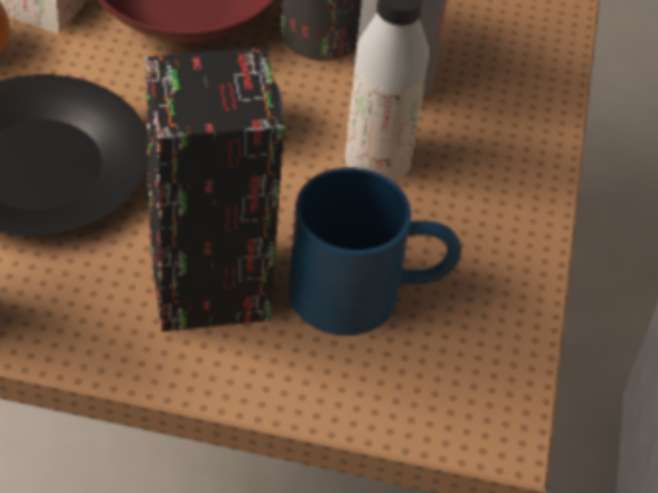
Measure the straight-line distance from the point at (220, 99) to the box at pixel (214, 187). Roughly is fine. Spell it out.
Five centimetres.

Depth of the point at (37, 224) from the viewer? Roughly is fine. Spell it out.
One hundred centimetres.

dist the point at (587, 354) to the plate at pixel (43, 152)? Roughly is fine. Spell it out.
One hundred eighteen centimetres.

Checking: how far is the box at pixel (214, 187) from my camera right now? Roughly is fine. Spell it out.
Eighty-seven centimetres.

